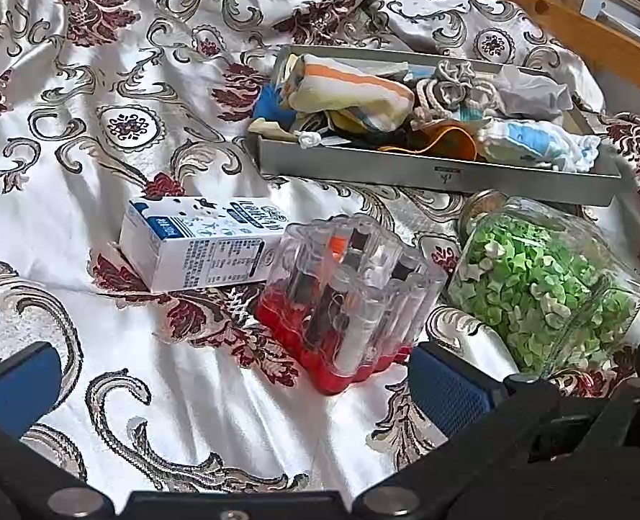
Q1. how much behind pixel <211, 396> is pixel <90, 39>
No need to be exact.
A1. 12 in.

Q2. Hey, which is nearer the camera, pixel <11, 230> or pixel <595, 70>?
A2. Pixel <11, 230>.

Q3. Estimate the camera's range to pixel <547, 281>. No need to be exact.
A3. 13 in.

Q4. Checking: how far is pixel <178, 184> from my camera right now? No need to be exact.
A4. 15 in.

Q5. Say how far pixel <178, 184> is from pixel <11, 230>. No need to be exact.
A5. 6 in.

